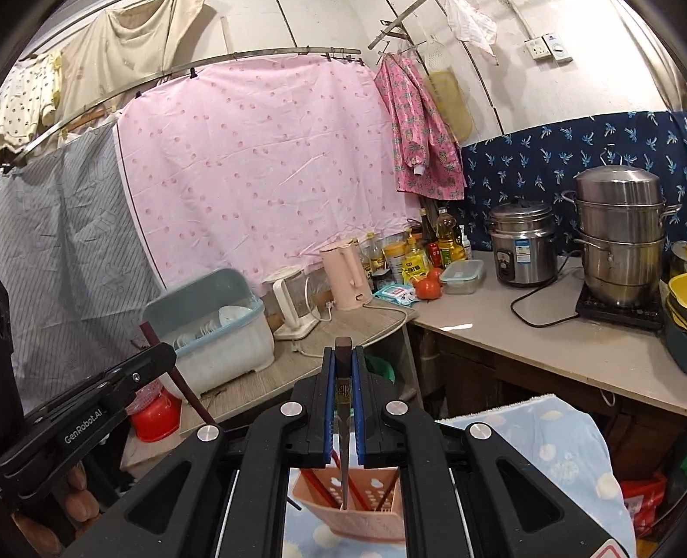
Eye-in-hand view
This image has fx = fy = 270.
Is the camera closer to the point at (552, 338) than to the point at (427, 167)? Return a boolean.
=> True
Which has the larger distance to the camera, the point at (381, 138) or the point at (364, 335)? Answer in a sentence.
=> Of the point at (381, 138) and the point at (364, 335), the more remote from the camera is the point at (381, 138).
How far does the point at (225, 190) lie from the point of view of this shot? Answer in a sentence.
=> Looking through the camera, the point at (225, 190) is about 87.0cm away.
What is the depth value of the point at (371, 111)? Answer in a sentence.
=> The point at (371, 111) appears at a camera distance of 112.6cm.
